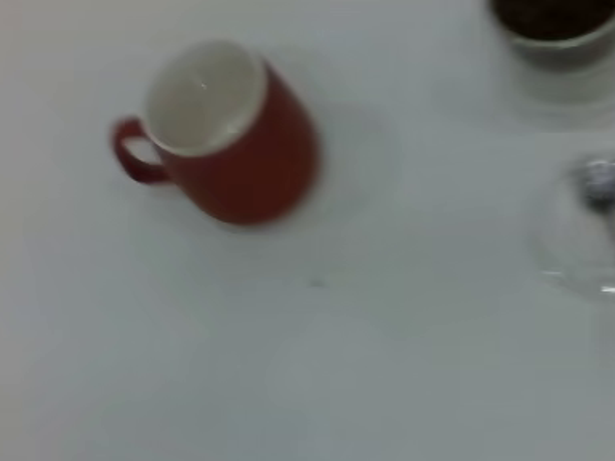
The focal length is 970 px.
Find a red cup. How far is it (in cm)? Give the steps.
Location: (228, 128)
Edges: (153, 81), (296, 202)
Size in pixels = √((296 - 153)² + (202 - 81)²) = 187 px
Actual size ≈ 11.0 cm
Distance from the camera = focal length · actual size / size in pixels = 970 · 11.0 / 187 = 57.1 cm
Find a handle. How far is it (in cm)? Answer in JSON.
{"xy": [128, 128], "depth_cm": 61.3}
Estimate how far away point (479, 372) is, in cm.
53.1
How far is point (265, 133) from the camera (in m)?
0.549
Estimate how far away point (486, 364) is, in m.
0.531
